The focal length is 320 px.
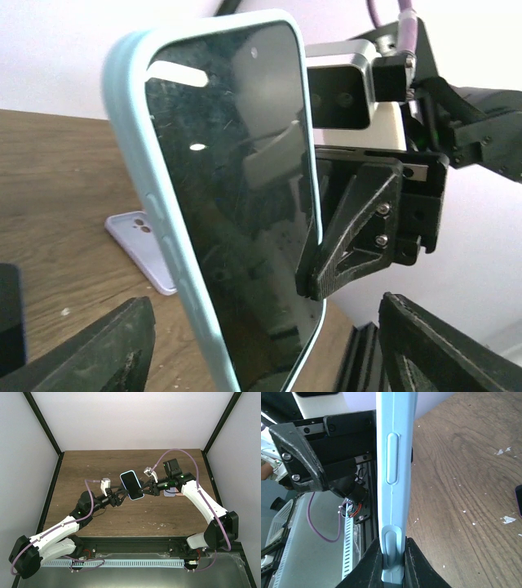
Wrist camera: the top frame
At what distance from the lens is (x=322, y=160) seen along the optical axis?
193 mm

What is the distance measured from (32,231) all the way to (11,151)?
16.9 cm

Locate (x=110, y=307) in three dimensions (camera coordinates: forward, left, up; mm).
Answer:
(374, 181, -128)

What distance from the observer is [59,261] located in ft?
1.248

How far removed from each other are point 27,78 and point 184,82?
63.4 centimetres

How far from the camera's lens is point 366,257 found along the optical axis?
0.603 ft

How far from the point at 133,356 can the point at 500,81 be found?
2.392 ft

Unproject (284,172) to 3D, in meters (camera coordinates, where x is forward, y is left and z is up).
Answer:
(0.117, -0.007, 0.010)

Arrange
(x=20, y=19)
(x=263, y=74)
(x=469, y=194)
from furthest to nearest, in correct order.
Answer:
(x=469, y=194) → (x=20, y=19) → (x=263, y=74)

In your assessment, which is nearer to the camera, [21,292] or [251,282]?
[251,282]

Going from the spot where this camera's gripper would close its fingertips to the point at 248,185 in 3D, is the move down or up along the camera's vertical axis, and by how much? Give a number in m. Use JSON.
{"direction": "up", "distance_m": 0.039}

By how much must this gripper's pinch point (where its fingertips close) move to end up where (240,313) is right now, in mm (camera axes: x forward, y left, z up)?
(7, 8, -2)

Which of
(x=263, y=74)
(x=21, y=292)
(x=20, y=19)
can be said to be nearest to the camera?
(x=263, y=74)

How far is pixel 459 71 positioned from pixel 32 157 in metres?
0.762

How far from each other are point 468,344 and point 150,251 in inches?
18.68

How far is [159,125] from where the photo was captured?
0.223ft

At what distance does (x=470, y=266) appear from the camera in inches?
24.76

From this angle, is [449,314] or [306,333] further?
[449,314]

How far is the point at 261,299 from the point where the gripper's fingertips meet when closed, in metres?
0.019

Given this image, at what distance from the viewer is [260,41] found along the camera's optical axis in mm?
94

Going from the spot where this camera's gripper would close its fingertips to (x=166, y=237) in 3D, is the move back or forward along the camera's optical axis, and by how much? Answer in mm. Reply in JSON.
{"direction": "back", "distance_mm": 19}

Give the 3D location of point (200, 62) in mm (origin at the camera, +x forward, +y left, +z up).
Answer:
(76, 15, 32)

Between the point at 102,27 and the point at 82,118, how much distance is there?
0.639 feet

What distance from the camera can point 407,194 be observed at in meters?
0.196

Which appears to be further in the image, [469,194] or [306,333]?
[469,194]

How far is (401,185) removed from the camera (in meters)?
0.196

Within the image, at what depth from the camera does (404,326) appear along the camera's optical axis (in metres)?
0.074
